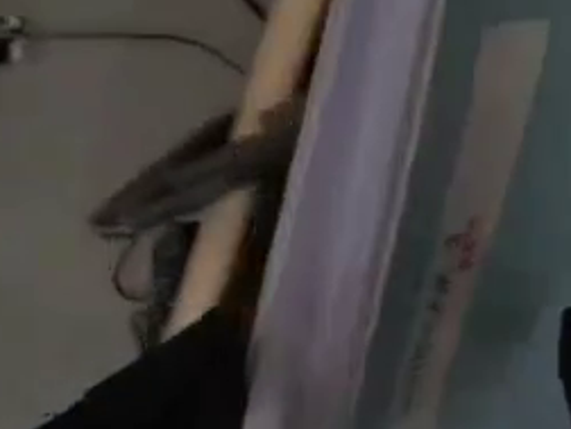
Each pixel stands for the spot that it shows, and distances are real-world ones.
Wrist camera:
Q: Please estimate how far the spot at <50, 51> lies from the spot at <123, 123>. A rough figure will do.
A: around 0.14 m
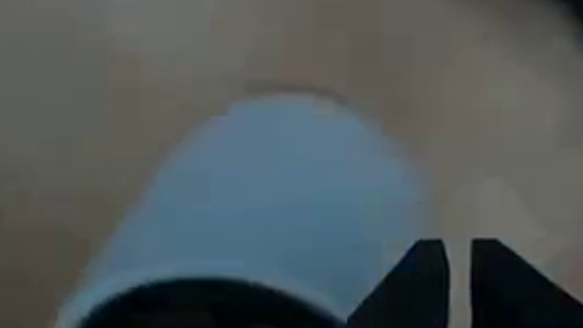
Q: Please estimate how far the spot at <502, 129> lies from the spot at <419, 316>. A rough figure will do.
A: around 0.11 m
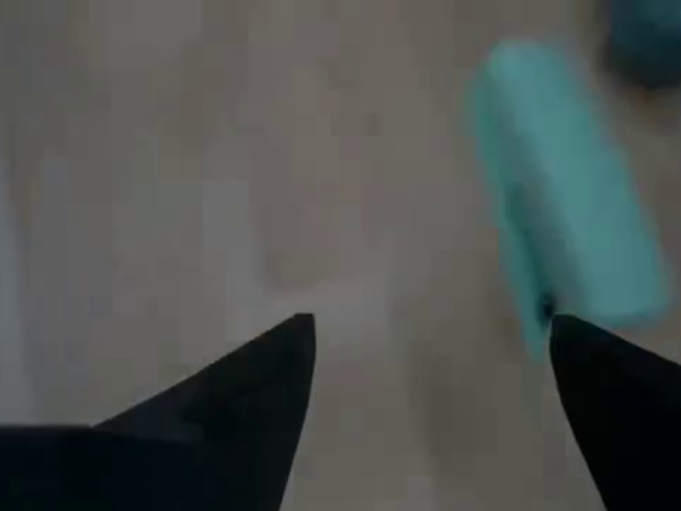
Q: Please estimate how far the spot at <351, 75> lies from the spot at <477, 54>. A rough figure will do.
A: around 0.06 m
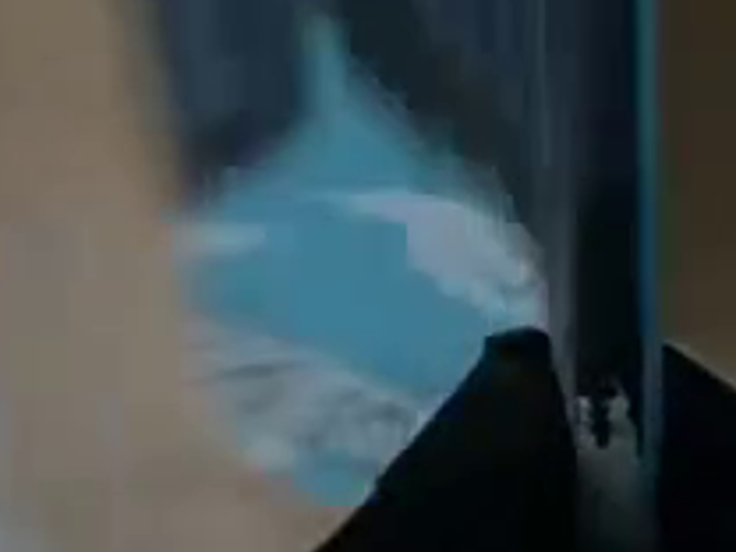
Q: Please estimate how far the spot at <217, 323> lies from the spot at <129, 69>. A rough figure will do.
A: around 0.05 m
